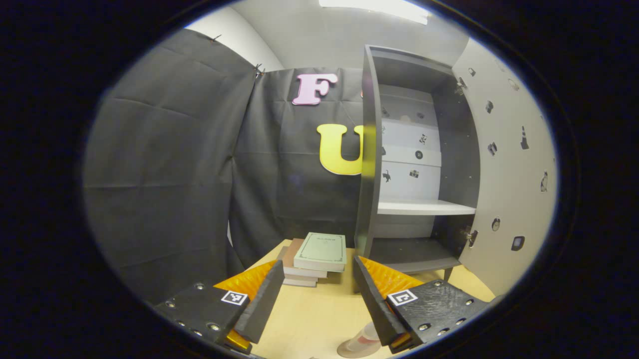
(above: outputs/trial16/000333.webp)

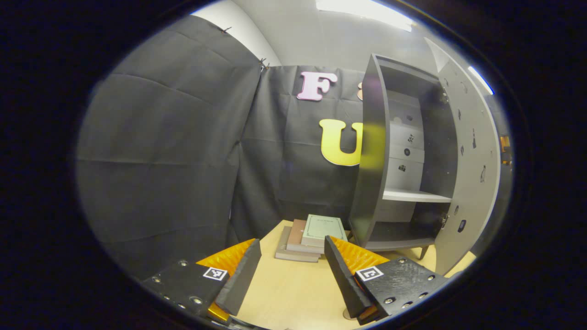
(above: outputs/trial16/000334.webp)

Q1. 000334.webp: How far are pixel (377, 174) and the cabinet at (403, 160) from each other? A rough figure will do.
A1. Around 0.38 metres.

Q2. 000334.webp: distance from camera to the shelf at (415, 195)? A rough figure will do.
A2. Estimated at 0.40 metres.

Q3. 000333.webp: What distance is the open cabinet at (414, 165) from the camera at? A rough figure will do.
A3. The camera is 0.62 metres from the open cabinet at (414, 165).

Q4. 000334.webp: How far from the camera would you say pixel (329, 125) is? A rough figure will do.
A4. Looks like 0.91 metres.

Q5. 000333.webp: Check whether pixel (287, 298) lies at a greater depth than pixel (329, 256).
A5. No

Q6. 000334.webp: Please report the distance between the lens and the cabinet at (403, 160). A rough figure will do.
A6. Somewhere near 0.62 metres.

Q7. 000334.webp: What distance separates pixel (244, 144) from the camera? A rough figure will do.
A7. That's 0.98 metres.

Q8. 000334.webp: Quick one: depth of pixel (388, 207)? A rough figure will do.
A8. It's 0.59 metres away.

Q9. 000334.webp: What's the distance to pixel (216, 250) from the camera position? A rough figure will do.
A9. I'd say 0.72 metres.

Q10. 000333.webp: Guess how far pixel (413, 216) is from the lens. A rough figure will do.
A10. Depth: 0.57 metres.

